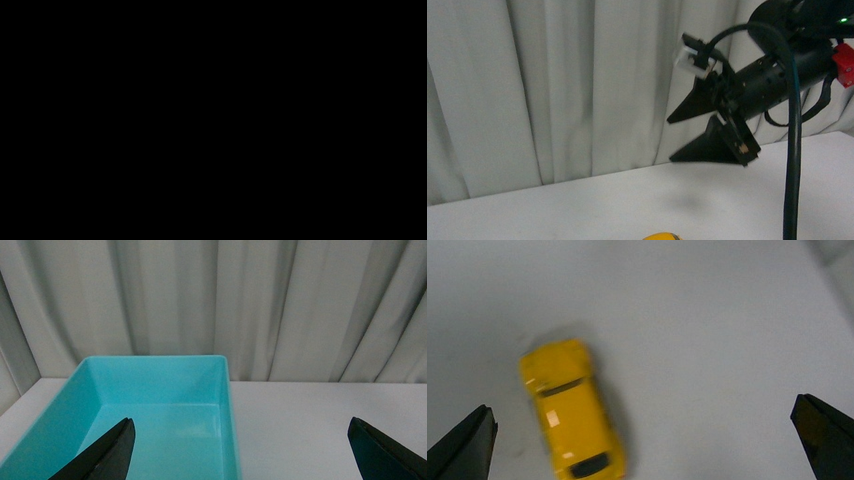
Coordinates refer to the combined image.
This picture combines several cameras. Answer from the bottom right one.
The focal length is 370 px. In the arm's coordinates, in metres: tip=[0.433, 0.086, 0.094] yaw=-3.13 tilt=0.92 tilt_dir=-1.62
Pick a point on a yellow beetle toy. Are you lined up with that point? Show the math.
Yellow beetle toy: at (572, 418)
Where the gripper would land if lowered vertically: (589, 450)
Offset right in the image: about -0.012 m
Offset up in the image: about 0.019 m
Image right, in the arm's axes = (cos(yaw), sin(yaw)) = (cos(-3.13), sin(-3.13)) = (-1.000, -0.012)
Image up, in the arm's axes = (-sin(yaw), cos(yaw)) = (0.012, -1.000)
Move = offset right * image right + offset up * image up = -0.012 * (-1.000, -0.012) + 0.019 * (0.012, -1.000) = (0.012, -0.019) m
New position = tip + move = (0.433, 0.086) + (0.012, -0.019) = (0.445, 0.067) m
Distance to move = sqrt(0.012^2 + (-0.019)^2) = 0.022 m
Lined up (within 0.02 m)? 0.022 >= 0.02, so no
